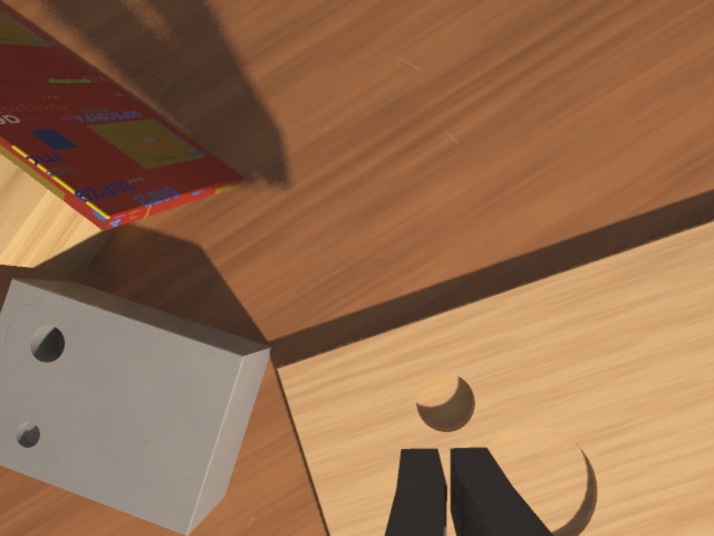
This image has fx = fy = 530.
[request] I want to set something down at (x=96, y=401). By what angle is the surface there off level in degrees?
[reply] 0°
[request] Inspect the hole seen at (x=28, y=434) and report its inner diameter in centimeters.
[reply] 0.9 centimetres
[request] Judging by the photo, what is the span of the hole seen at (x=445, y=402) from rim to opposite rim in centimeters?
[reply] 2.2 centimetres
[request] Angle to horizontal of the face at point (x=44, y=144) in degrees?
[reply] 62°
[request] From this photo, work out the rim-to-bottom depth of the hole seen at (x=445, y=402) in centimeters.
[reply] 0.8 centimetres
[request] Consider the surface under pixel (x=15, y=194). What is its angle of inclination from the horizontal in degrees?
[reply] 0°
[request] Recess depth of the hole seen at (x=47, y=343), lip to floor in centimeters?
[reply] 1.6 centimetres
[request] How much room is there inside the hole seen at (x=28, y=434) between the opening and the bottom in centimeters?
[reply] 0.4 centimetres
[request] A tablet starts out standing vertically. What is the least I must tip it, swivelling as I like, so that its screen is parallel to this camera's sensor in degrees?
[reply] 83°
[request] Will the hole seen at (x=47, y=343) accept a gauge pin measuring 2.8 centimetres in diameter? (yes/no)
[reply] No
